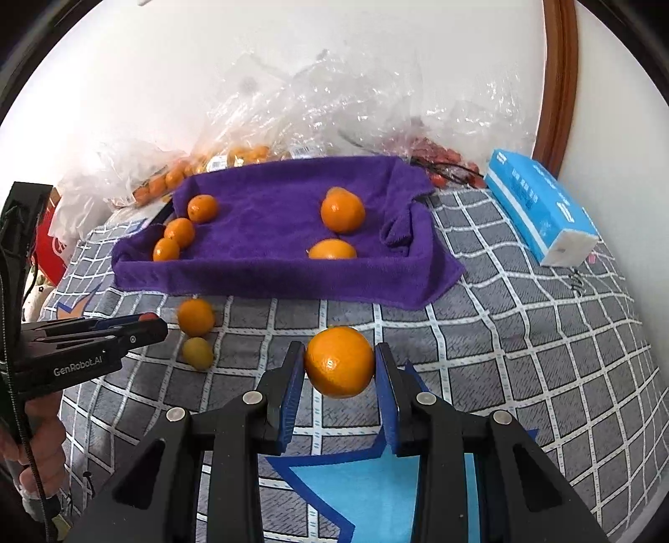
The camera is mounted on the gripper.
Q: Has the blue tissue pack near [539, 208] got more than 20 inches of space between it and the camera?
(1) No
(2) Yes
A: 1
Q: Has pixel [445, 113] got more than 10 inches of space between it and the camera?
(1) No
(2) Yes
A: 2
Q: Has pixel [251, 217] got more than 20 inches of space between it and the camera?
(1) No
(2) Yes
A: 1
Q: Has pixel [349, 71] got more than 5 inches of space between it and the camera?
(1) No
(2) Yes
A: 2
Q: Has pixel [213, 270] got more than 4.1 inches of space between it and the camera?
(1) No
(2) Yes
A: 2
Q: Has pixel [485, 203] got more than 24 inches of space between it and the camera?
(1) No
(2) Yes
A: 1
